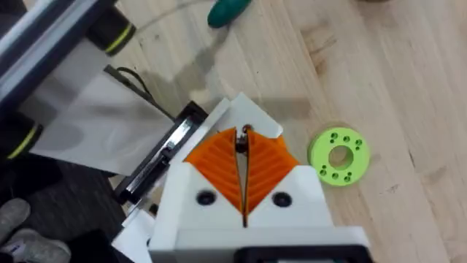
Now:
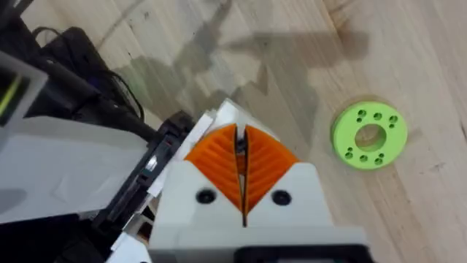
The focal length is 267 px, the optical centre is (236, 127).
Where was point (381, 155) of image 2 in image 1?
[350, 173]
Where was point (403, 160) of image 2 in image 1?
[366, 181]
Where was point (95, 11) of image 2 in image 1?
hidden
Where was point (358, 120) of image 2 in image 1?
[331, 141]
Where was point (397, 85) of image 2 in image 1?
[361, 116]
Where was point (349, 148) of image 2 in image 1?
[324, 166]
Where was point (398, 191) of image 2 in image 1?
[363, 210]
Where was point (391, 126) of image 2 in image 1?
[357, 148]
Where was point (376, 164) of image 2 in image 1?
[345, 182]
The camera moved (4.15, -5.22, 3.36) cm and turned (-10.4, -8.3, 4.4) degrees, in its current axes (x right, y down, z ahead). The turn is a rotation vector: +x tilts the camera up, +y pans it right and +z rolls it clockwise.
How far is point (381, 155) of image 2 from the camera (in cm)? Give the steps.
Same point in image 1: (350, 173)
Lens distortion: small
Without the rotation = (350, 173) rotated by (10.4, 8.3, -4.4) degrees = (399, 115)
Disparity in y = 115 - 155 = -40 px
Pixels from centre = 115 - 127 = -12 px
Depth = (focal length * move down - pixels from centre * move ahead) / disparity = (267 * (-5.22) - (-12) * 3.36) / (-40) = (-1393.74 - (-40.32)) / (-40) = -1353.42 / (-40) = 33.8 cm
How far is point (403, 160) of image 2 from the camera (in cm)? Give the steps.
Same point in image 1: (366, 181)
Lens distortion: small
Without the rotation = (366, 181) rotated by (10.4, 8.3, -4.4) degrees = (417, 122)
Disparity in y = 122 - 160 = -38 px
Pixels from centre = 122 - 127 = -5 px
Depth = (focal length * move down - pixels from centre * move ahead) / disparity = (267 * (-5.22) - (-5) * 3.36) / (-38) = (-1393.74 - (-16.8)) / (-38) = -1376.94 / (-38) = 36.2 cm
